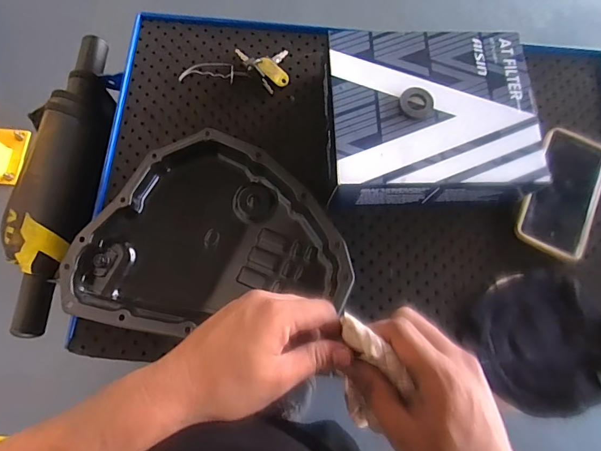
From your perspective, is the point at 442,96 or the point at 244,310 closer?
the point at 244,310

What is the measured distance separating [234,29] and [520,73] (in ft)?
1.222

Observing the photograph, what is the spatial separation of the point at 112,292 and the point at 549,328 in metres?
0.503

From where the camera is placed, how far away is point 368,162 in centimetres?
43.6

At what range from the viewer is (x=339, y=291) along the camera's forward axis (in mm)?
422

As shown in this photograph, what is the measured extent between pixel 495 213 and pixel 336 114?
0.772 feet

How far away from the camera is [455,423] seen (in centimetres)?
26.3

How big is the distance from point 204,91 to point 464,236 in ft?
1.271

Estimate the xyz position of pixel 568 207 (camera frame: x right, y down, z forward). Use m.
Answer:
(0.330, -0.022, 0.512)

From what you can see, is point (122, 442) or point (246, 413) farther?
point (246, 413)

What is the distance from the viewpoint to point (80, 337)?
0.434 metres

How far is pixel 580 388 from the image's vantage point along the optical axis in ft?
1.490

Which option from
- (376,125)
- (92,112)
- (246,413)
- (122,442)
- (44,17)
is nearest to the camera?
(122,442)

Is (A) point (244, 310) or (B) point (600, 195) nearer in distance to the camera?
(A) point (244, 310)

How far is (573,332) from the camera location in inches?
18.52

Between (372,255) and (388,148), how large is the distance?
0.426 feet

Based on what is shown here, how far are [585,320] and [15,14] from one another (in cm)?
250.5

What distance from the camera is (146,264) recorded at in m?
0.467

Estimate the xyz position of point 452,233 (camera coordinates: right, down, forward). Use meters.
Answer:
(0.188, 0.010, 0.507)

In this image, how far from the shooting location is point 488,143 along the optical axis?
45.1cm

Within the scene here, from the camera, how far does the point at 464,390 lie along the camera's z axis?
0.270 metres

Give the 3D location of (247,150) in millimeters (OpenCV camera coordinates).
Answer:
(-64, -90, 474)

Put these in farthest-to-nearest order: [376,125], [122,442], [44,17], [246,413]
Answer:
[44,17], [376,125], [246,413], [122,442]
